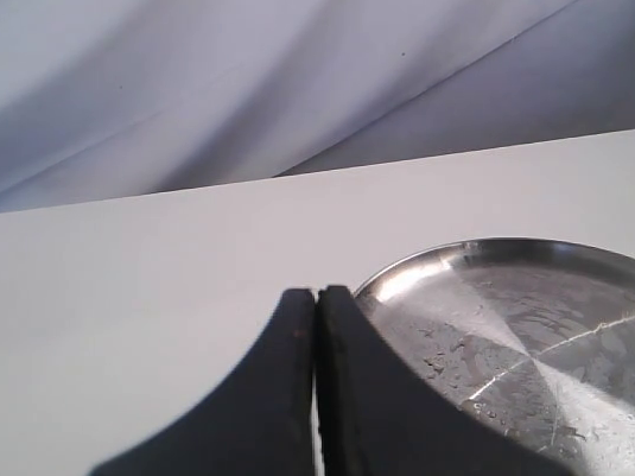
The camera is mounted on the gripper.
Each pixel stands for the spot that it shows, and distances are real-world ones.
Can you measure pixel (109, 181) to pixel (157, 78)?
About 17.8 centimeters
Depth estimate for pixel (367, 238), please.
About 53.1 centimeters
So how far away from us is pixel (277, 90) in this picture?
About 87.7 centimeters
Which of pixel (508, 344) and pixel (109, 181) is at the greater distance from the camera?
Pixel (109, 181)
What's the distance to pixel (317, 154) from the camera position?
About 97.1 centimeters
For this image, determine the depth of pixel (157, 78).
About 82.6 centimeters
What distance separates pixel (613, 268) from the camera?
About 41.4 centimeters
